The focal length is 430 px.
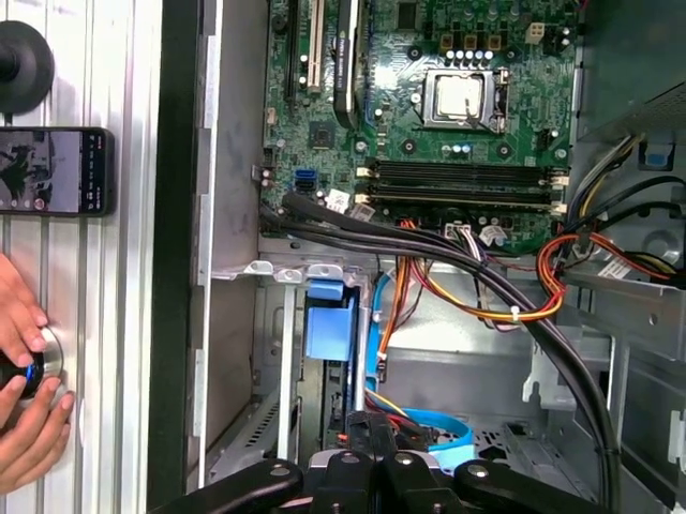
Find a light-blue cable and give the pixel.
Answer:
(451, 443)

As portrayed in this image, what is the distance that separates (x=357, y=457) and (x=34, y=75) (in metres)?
0.45

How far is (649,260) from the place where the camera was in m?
0.33

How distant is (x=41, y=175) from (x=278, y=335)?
0.26 meters

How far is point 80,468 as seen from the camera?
0.40 metres

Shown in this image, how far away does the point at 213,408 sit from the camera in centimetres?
27.3

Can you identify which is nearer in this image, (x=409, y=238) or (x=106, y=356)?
(x=409, y=238)

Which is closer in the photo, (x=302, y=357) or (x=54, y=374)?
(x=302, y=357)

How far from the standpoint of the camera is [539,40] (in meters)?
0.32

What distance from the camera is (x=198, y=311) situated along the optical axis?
0.21 metres

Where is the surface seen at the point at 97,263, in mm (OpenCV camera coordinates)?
(-230, 2, 392)

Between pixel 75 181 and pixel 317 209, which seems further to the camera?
pixel 75 181

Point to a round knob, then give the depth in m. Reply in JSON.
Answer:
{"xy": [38, 359], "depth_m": 0.377}

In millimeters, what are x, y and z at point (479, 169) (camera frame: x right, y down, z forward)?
(107, -72, 330)

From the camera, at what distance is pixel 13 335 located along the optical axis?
14.33 inches

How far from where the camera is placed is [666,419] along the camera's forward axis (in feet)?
0.87

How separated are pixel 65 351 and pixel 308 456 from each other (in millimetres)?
305

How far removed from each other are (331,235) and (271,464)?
19.0 centimetres

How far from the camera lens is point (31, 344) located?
37.1cm

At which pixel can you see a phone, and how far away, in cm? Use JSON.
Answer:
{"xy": [54, 172], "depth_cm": 37.8}
